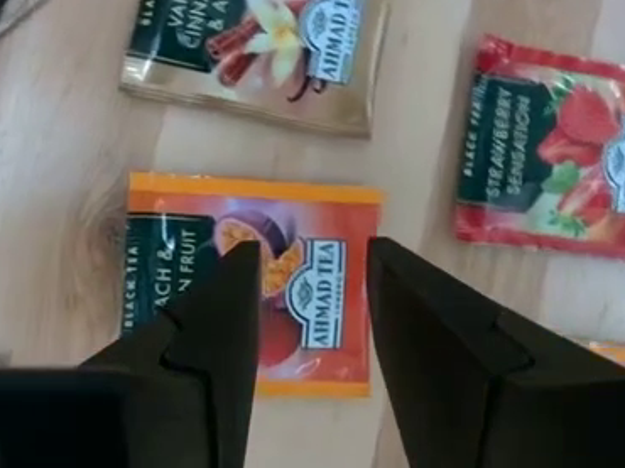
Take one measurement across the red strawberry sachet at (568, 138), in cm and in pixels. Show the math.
Actual size ~ 6.4 cm
Endpoints: (555, 249), (579, 58)
Size in the image = sqrt((579 - 555)**2 + (249 - 58)**2) = 193 px
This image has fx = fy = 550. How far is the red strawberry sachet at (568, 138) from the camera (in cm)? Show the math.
Distance = focal length * actual size / size in the image = 550 * 6.4 / 193 = 18.2 cm
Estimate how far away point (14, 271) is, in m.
0.16
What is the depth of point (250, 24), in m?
0.16
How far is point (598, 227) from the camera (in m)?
0.18
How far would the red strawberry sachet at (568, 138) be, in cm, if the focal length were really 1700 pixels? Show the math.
Distance = focal length * actual size / size in the image = 1700 * 6.4 / 193 = 56.4 cm
